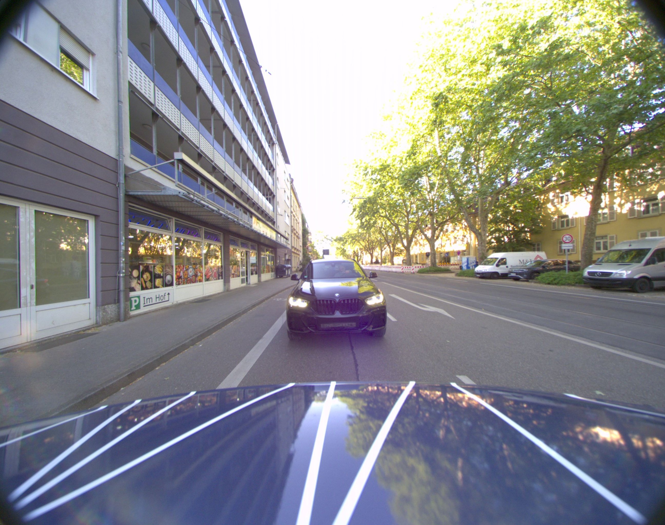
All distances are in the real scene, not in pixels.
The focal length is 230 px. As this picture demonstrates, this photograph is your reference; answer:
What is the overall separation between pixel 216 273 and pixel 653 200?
36.2 metres

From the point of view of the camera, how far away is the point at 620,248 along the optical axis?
1210 centimetres

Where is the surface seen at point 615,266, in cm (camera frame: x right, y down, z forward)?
(1386, 6, 1151)

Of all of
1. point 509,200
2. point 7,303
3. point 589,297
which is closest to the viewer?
point 7,303

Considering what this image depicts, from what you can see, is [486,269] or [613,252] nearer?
[613,252]

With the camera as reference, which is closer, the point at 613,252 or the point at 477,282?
the point at 613,252

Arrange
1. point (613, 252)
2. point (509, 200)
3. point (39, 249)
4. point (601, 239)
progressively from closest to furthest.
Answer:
1. point (39, 249)
2. point (613, 252)
3. point (601, 239)
4. point (509, 200)

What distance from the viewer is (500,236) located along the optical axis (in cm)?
3271

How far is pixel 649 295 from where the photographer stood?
10792 mm

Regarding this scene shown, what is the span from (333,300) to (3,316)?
17.4ft

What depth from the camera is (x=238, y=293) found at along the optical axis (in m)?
12.3

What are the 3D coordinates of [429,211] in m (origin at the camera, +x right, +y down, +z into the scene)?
(14.06, -7.84, 34.48)

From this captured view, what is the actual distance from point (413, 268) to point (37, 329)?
36.0 meters

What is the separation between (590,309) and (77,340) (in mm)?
13800

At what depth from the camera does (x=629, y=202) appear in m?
21.2

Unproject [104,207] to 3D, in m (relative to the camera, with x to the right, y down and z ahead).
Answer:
(-5.24, -1.32, 5.34)

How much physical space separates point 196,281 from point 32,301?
523 cm

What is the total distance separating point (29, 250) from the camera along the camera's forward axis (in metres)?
4.09

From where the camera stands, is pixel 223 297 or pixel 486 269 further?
pixel 486 269

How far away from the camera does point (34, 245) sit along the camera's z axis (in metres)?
4.16

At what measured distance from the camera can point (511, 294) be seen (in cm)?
1116

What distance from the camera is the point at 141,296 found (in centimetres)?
652

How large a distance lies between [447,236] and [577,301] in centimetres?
4636
